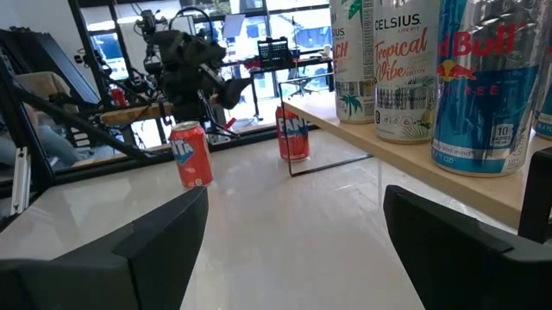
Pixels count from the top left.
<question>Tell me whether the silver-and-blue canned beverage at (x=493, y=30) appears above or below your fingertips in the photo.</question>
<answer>Above.</answer>
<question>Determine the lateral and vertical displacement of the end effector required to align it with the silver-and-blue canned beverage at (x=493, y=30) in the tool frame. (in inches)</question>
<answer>Right 4.0 inches / up 2.6 inches.</answer>
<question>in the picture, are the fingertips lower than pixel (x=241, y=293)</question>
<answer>No.</answer>
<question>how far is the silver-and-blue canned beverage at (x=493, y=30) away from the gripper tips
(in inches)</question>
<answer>5.3 inches.</answer>
